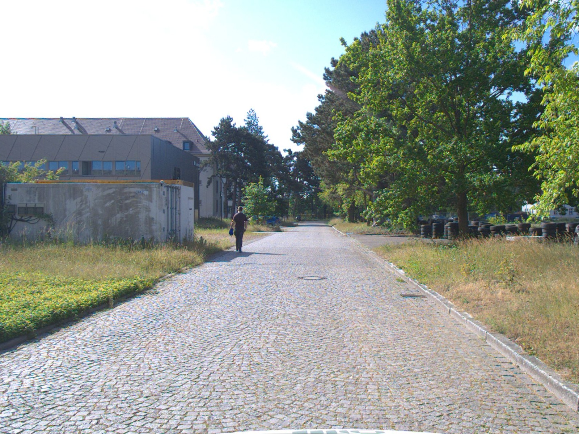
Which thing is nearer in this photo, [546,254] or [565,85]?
[565,85]

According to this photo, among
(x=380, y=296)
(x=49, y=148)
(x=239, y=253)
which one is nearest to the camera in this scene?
(x=380, y=296)

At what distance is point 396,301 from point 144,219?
1335 cm

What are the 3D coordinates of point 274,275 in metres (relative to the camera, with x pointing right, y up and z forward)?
(-0.39, -1.46, 15.17)

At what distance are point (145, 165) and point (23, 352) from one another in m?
61.7

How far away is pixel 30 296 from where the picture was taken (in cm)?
950

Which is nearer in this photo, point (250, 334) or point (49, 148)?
point (250, 334)

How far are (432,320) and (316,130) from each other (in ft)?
127

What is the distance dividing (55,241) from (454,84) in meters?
14.9

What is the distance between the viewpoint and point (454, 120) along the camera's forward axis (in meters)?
24.1

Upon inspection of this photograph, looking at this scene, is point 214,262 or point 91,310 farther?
point 214,262

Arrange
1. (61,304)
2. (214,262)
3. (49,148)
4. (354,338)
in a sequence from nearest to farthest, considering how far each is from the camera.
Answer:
1. (354,338)
2. (61,304)
3. (214,262)
4. (49,148)

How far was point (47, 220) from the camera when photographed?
2190 centimetres

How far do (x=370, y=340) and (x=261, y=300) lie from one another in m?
3.74

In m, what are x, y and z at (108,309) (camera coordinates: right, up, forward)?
(-3.11, -1.52, 10.16)

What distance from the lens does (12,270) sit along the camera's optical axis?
44.2 ft

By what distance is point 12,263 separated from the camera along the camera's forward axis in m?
14.1

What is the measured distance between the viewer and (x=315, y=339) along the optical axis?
749 centimetres

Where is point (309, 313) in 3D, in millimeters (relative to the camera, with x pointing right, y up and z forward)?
(318, -1474, 9323)

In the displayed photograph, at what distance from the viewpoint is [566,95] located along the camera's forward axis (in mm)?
8749

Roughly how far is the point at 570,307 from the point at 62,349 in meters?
6.45

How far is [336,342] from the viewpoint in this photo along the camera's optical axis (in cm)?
731

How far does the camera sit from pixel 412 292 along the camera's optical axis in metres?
12.3
